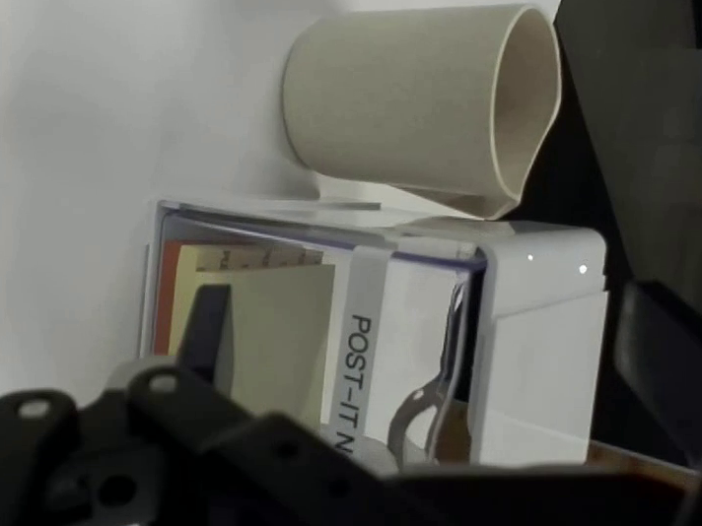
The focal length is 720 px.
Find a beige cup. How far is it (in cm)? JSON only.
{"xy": [419, 86], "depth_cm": 28.2}
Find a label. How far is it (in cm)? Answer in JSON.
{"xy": [366, 273], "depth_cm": 21.0}
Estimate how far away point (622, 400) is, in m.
4.03
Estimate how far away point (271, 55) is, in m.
0.32
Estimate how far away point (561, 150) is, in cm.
291.3
